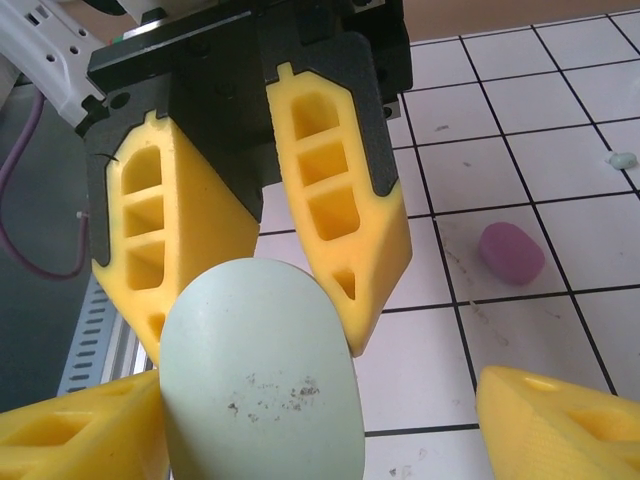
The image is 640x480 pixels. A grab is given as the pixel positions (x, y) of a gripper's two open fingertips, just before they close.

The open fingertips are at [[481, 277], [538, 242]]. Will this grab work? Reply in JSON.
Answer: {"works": true}

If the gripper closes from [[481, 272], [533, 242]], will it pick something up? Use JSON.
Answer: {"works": true}

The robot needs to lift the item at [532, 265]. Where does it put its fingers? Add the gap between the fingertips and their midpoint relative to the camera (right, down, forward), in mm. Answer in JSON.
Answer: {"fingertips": [[470, 241], [550, 267]], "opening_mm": 72, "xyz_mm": [175, 9, 363]}

